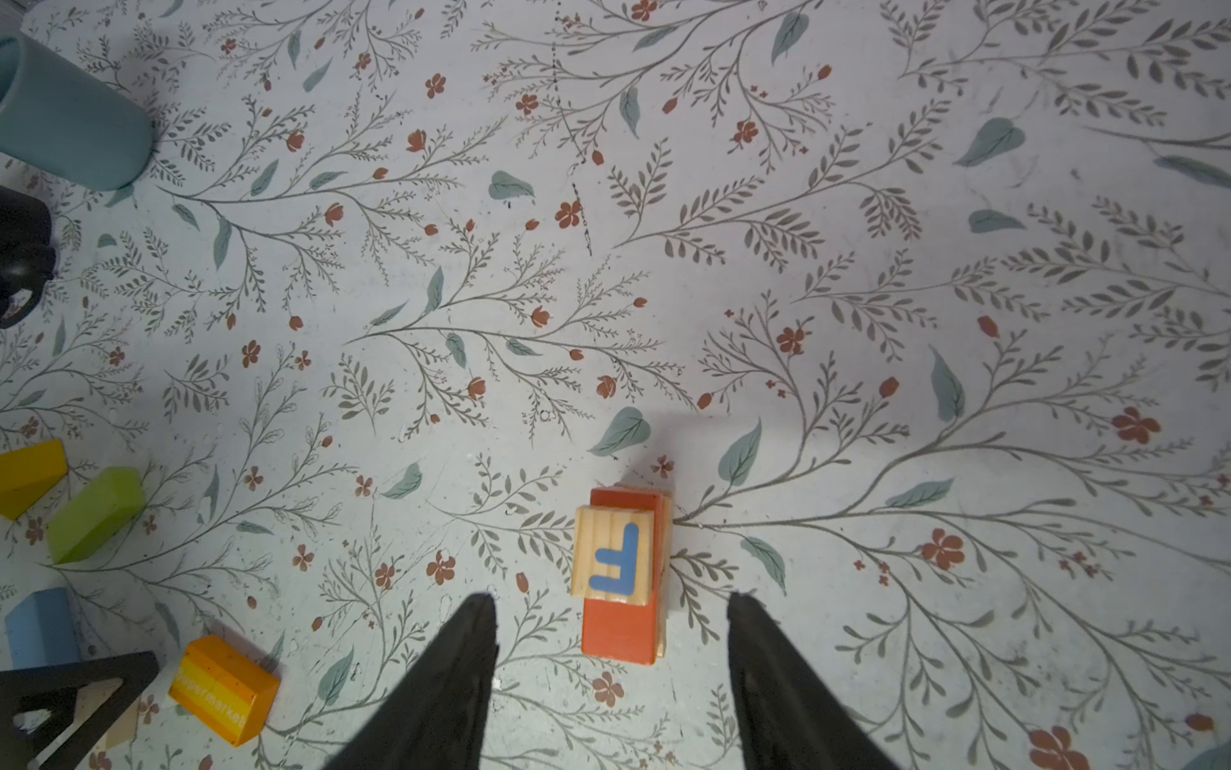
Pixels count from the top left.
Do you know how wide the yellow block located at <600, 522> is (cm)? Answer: 2.9 cm
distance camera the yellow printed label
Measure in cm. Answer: 23.7 cm
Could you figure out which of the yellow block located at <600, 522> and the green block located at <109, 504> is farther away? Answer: the green block
